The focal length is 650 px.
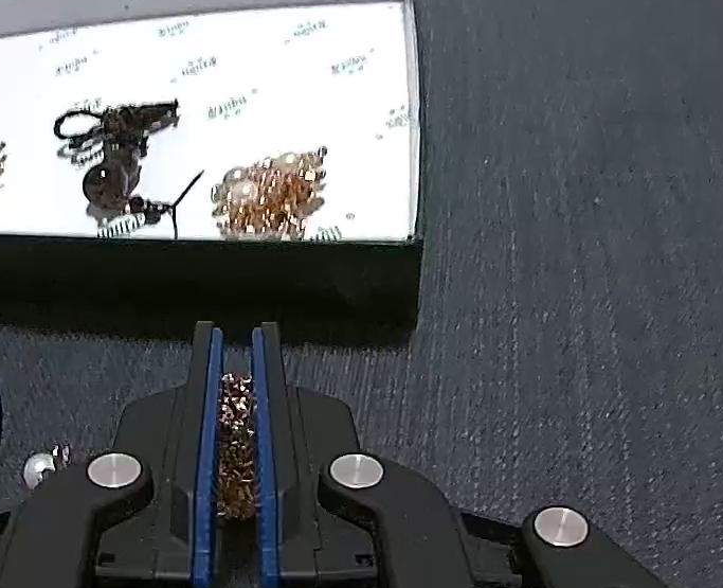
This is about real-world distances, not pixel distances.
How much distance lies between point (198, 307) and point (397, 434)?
0.071m

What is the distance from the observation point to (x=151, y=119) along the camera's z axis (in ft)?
0.841

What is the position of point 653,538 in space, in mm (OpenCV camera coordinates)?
(76, 64, 147)

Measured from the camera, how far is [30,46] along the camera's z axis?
32.6cm

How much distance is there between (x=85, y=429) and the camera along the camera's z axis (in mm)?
174

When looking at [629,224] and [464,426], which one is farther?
[629,224]

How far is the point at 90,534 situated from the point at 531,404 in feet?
0.442

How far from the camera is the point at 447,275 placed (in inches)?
8.14

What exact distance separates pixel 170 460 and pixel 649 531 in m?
0.126

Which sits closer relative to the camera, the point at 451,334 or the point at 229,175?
the point at 451,334

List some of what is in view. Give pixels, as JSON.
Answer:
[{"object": "pearl", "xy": [234, 440]}]

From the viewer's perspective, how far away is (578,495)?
15.8 cm

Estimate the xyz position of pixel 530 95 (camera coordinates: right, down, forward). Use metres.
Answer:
(0.076, -0.082, 0.269)

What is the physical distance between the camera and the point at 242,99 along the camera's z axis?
27.0cm

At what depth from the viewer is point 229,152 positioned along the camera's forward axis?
0.811 feet

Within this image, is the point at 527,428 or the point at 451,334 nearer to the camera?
the point at 527,428

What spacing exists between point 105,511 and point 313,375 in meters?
0.118

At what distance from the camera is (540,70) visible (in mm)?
282
